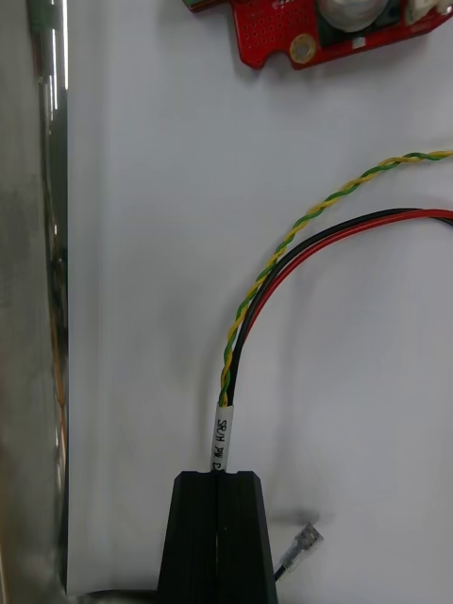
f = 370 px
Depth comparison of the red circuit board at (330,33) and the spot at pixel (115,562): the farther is the spot at pixel (115,562).
